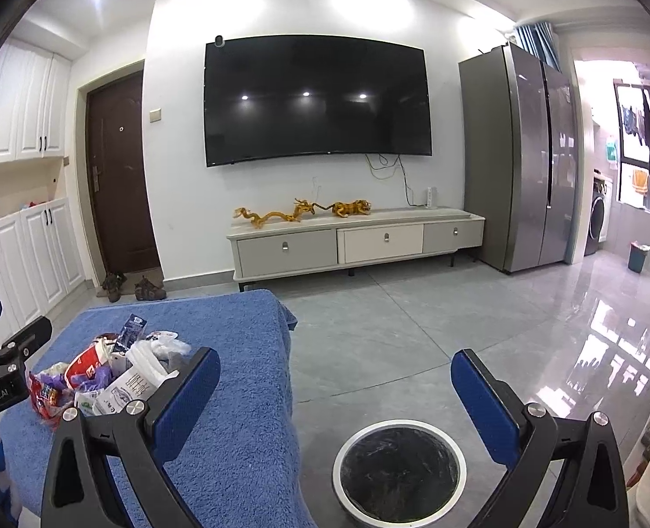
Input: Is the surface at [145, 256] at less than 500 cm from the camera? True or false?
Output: True
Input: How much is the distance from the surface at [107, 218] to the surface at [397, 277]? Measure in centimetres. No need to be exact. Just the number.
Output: 265
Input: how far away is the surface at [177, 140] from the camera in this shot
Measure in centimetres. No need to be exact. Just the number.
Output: 144
